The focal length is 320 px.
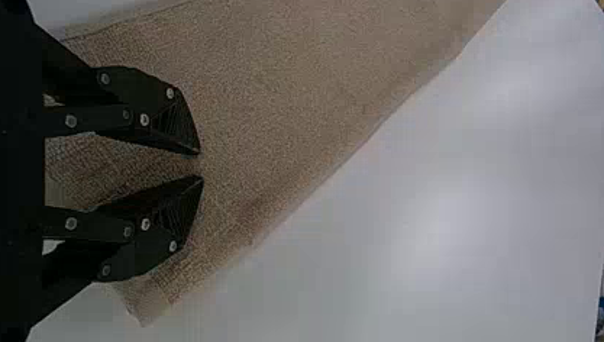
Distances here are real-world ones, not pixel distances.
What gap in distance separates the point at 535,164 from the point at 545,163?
2.7cm

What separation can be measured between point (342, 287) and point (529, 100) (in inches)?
16.65

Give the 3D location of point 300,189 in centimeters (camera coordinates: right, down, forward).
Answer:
(-0.1, 1.5, 25.7)

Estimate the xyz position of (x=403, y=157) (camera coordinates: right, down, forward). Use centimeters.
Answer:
(10.2, -1.4, 31.4)

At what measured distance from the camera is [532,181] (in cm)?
40.2

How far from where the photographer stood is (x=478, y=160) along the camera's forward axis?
0.368 m

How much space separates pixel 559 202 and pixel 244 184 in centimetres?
43.5

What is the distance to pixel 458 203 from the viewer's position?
0.332m

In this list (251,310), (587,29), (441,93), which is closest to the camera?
(251,310)

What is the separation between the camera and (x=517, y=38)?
0.498m

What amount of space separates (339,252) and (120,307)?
0.155m

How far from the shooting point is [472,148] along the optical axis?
1.208ft

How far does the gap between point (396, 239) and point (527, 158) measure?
267 mm

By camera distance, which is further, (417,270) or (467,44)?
(467,44)

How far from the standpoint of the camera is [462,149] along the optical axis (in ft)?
1.178

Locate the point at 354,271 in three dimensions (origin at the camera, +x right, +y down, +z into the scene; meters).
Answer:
(0.043, 0.082, 0.256)

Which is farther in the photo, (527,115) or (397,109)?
(527,115)

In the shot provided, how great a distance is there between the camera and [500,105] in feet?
1.380

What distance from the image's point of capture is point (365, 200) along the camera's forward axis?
0.281 metres

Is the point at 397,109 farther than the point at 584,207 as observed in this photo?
No

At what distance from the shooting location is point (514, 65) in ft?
1.539

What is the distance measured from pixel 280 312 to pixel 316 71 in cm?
19.8

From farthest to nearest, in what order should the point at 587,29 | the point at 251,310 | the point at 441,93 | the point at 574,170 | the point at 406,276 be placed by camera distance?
1. the point at 587,29
2. the point at 574,170
3. the point at 441,93
4. the point at 406,276
5. the point at 251,310
